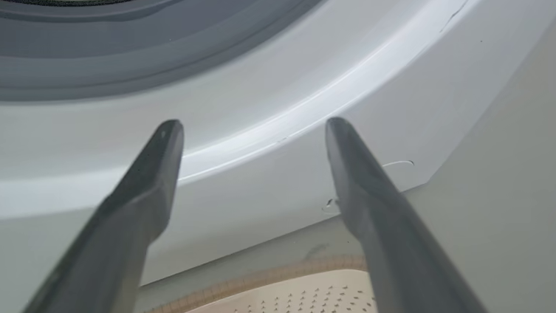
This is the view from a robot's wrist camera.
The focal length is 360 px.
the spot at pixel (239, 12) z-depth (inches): 8
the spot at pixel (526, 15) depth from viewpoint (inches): 10
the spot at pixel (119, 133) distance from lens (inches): 9
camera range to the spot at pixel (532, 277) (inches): 19
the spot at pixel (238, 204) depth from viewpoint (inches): 13
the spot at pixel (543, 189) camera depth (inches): 21
